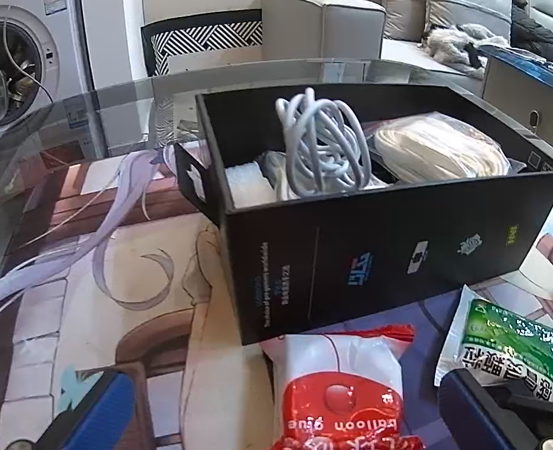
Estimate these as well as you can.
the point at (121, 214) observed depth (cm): 23.6
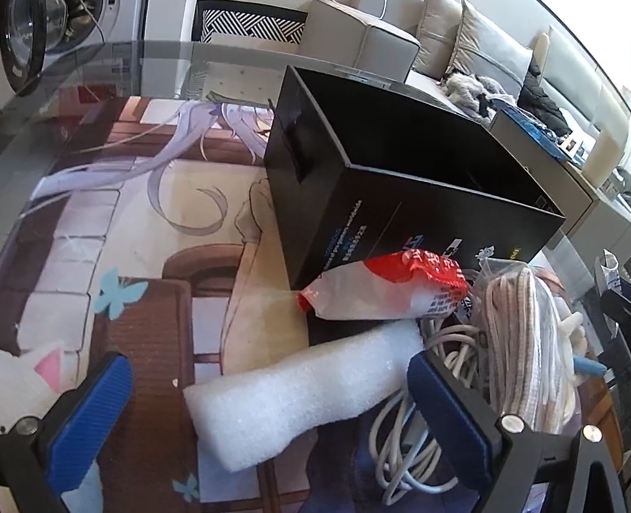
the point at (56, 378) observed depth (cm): 9.6
